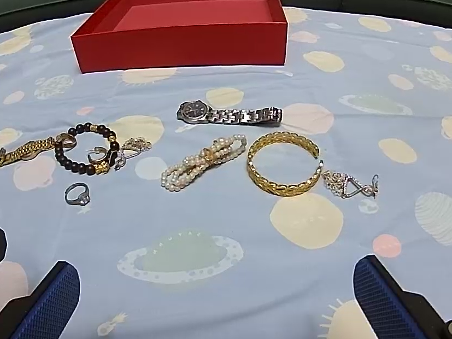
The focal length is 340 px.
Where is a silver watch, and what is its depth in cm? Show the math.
Pixel: (193, 111)
Edges: (177, 111), (281, 113)
Span in the image = √((281 - 177)² + (113 - 111)²) = 104 px
Physical span ≈ 9.0 cm
Distance = focal length × physical span / span in the image = 340 × 9.0 / 104 = 29.4 cm
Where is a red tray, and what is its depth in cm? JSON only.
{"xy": [145, 7], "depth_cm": 52.1}
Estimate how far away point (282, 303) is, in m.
0.171
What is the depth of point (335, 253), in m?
0.189
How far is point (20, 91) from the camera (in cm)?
36.3
